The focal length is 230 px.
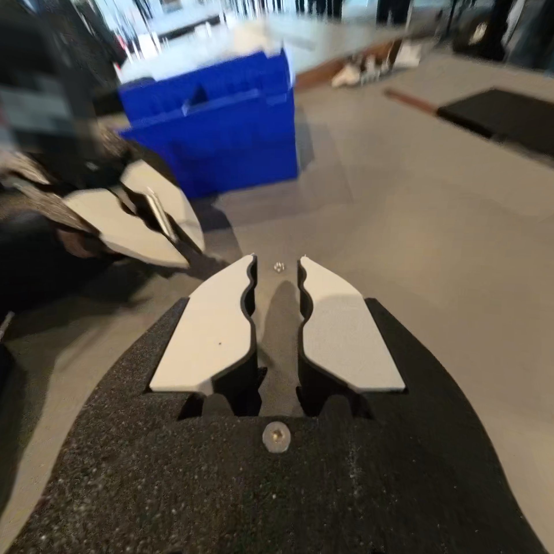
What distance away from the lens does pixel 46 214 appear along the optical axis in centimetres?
15.1

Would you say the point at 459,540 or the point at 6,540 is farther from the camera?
the point at 6,540

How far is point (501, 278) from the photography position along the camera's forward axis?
175 millimetres

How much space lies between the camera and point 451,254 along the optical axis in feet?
0.639

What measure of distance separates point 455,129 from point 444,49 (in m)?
3.242

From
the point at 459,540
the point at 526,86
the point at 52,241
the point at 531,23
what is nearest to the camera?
the point at 459,540

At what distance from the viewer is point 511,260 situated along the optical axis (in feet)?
0.596

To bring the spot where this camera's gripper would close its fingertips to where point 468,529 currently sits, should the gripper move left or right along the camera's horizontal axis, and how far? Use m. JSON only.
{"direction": "right", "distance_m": 0.031}

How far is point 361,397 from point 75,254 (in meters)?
0.278

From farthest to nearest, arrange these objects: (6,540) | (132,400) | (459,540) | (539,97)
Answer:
(539,97) → (6,540) → (132,400) → (459,540)

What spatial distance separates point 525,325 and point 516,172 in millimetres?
178

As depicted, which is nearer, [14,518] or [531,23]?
[14,518]

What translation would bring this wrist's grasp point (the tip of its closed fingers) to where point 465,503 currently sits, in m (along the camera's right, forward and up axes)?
(0.032, -0.103, -0.049)

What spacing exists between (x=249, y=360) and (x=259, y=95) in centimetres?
24.9

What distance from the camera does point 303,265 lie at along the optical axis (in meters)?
0.115

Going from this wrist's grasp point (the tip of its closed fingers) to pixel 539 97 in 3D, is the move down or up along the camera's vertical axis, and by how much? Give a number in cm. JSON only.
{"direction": "up", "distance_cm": 22.5}

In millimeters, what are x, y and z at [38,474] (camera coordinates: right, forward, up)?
(-163, 159, -135)

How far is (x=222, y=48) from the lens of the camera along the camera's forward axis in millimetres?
847

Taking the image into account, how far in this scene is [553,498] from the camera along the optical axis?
0.358 feet

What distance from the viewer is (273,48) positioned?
2.233 feet

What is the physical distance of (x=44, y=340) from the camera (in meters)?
0.229

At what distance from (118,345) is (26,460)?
89mm

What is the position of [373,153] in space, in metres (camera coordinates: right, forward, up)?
(0.127, 0.306, 0.162)

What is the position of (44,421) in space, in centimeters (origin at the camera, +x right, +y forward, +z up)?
(-18.1, 18.0, -11.2)

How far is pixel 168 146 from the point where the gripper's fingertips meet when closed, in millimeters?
214

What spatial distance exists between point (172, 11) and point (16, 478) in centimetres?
452.7

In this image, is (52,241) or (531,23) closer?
(52,241)
